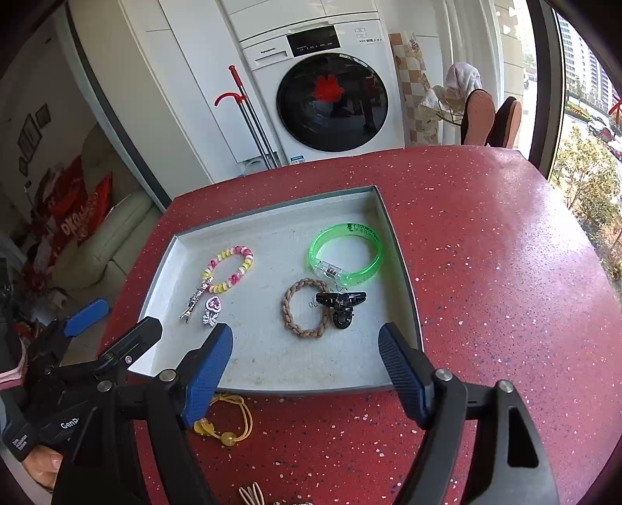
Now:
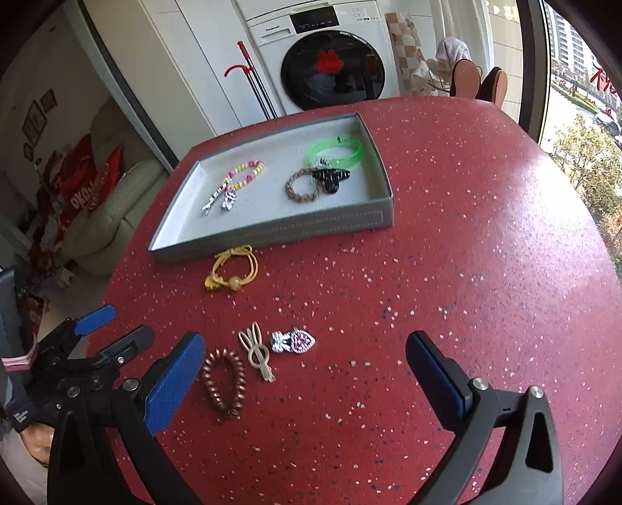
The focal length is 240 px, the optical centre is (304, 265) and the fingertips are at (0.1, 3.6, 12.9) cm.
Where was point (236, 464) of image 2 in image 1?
out of view
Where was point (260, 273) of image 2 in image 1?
[255, 430]
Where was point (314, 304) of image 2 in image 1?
[319, 476]
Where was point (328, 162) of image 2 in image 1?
[338, 277]
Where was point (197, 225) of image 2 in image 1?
[177, 334]
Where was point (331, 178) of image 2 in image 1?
[342, 307]
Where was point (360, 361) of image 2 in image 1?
out of view
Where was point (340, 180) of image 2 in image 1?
[354, 307]
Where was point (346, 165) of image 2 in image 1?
[360, 280]
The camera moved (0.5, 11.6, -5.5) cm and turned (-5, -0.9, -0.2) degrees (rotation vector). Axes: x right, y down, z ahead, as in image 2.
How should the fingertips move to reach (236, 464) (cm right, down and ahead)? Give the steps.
In image 1: out of view, so can't triangulate
Depth ~ 13.5 cm
Right of the camera ~ -5.4 cm
Down from the camera ~ 15.8 cm
Offset = (right, down, depth) - fingertips = (-5.4, 15.8, 13.5) - (0.1, 3.6, 12.9) = (-5.5, 12.2, 0.6) cm
Between the fingers? no
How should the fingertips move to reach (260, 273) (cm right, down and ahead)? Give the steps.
In image 1: (255, 430)
Lens distortion: too large to triangulate
Depth ~ 23.2 cm
Right of the camera = (x - centre x) * depth / focal length = (260 - 304) * 23.2 / 240 = -4.3 cm
Down from the camera = (y - centre y) * depth / focal length = (273 - 265) * 23.2 / 240 = 0.8 cm
Offset = (right, down, depth) - fingertips = (-4.3, 0.8, 23.2) - (0.1, 3.6, 12.9) = (-4.4, -2.8, 10.3) cm
Between the fingers? no
